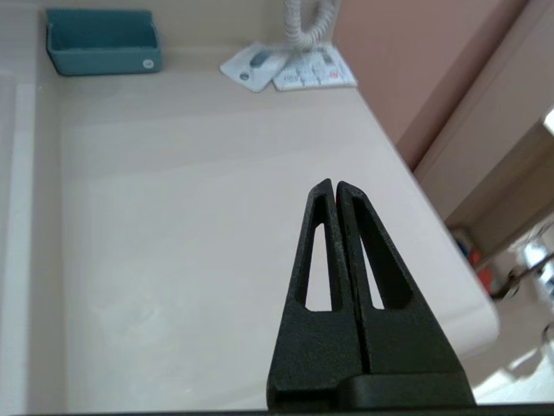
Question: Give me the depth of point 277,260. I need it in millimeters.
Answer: About 358 mm.

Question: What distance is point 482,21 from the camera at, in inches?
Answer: About 25.7 in.

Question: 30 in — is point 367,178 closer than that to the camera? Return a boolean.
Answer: True

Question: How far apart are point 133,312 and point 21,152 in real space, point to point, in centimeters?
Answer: About 16.5 cm.

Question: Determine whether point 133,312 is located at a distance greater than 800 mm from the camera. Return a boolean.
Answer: False

